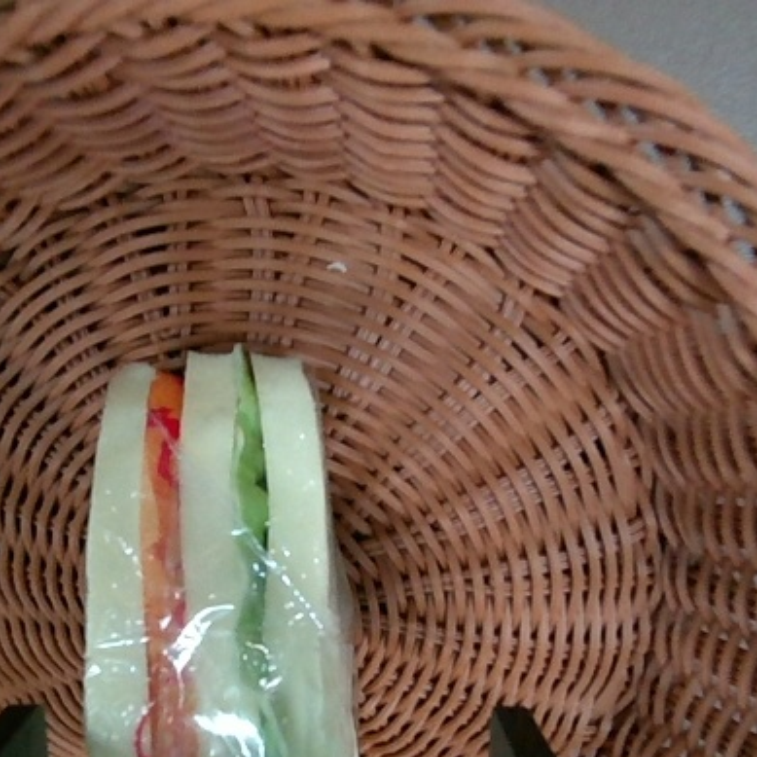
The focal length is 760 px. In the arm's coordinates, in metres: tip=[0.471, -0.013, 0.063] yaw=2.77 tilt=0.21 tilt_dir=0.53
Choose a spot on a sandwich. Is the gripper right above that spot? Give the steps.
Sandwich: pixel (220, 664)
Where the gripper would land: (274, 719)
Offset right in the image ≈ -0.006 m
Offset up in the image ≈ 0.023 m
Image right, in the arm's axes = (cos(yaw), sin(yaw)) = (cos(2.77), sin(2.77)) = (-0.932, 0.363)
Image up, in the arm's axes = (-sin(yaw), cos(yaw)) = (-0.363, -0.932)
Move = offset right × image right + offset up × image up = -0.006 × (-0.932, 0.363) + 0.023 × (-0.363, -0.932) = (-0.003, -0.024) m
Target = tip + move = (0.471, -0.013) + (-0.003, -0.024) = (0.468, -0.037) m
Distance to move = √((-0.003)² + (-0.024)²) = 0.024 m
Lined up (within 0.02 m)? 0.024 ≥ 0.02, so no
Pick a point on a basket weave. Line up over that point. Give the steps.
Basket weave: pixel (578, 489)
Where the gripper would land: (274, 719)
Offset right in the image ≈ 0.070 m
Offset up in the image ≈ 0.037 m
Image right, in the arm's axes = (cos(yaw), sin(yaw)) = (cos(2.77), sin(2.77)) = (-0.932, 0.363)
Image up, in the arm's axes = (-sin(yaw), cos(yaw)) = (-0.363, -0.932)
Move = offset right × image right + offset up × image up = 0.070 × (-0.932, 0.363) + 0.037 × (-0.363, -0.932) = (-0.079, -0.009) m
Target = tip + move = (0.471, -0.013) + (-0.079, -0.009) = (0.392, -0.022) m
Distance to move = √((-0.079)² + (-0.009)²) = 0.080 m
Lined up before the move (within 0.02 m)? 0.080 ≥ 0.02, so no
